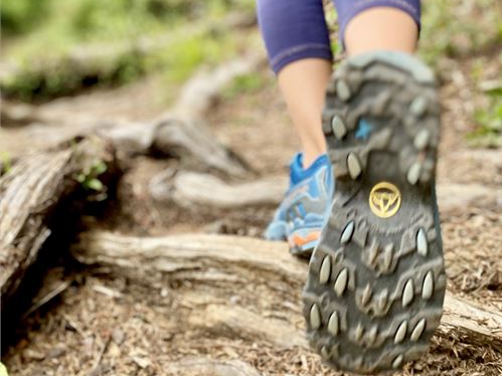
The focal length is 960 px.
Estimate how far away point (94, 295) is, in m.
1.139
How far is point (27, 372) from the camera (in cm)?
102.5
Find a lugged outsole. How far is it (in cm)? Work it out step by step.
Position in the image: (387, 242)
Edges: (369, 372), (387, 52)
Span in pixels = √((387 − 369)² + (372 − 52)²) = 321 px
True span ≈ 26.5 cm
Distance = focal length × true span ÷ span in pixels = 960 × 26.5 ÷ 321 = 79.3 cm
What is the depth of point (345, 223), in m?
0.811
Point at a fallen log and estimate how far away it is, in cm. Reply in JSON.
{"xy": [266, 271], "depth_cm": 104.1}
